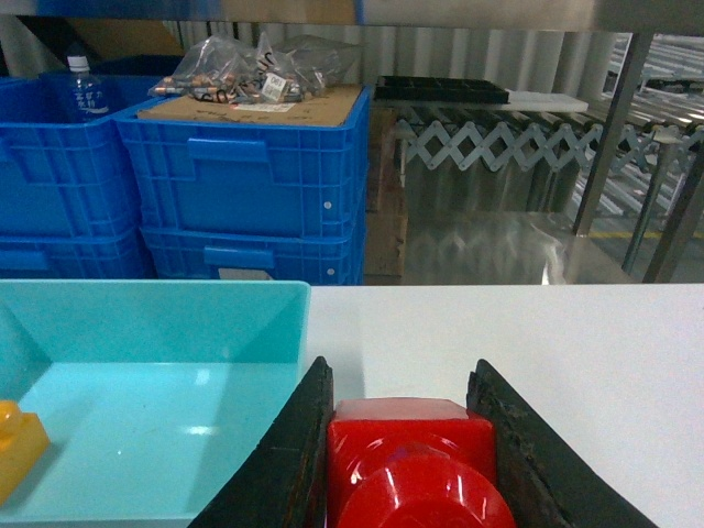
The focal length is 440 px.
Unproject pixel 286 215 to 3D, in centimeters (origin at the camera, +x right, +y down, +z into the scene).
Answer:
(-10.0, -8.7, 63.1)

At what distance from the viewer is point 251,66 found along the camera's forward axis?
0.77m

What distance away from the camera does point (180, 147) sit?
0.59 meters

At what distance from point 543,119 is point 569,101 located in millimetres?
224

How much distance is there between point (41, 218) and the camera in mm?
612

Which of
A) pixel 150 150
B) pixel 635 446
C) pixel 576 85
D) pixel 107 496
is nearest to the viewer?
pixel 107 496

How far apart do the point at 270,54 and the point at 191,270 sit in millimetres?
398

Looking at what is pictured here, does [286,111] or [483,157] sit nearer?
[286,111]

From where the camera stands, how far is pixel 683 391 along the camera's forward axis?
0.48 metres

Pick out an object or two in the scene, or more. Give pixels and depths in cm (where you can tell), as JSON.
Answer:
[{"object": "grey folding gate", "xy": [496, 144], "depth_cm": 153.2}, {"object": "shelf", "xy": [611, 132], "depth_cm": 124.1}, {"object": "blue box", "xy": [153, 320]}, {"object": "red block", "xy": [414, 463], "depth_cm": 6.8}]

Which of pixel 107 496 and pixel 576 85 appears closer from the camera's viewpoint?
pixel 107 496

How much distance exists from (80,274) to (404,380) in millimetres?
504

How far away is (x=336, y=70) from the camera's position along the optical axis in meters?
0.86

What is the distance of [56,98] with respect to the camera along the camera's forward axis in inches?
35.87

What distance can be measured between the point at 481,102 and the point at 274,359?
1404mm

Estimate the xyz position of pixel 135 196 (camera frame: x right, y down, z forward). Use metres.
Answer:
(-0.327, -0.118, 0.655)

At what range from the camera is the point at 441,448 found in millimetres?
80

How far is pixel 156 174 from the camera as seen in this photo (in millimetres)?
615
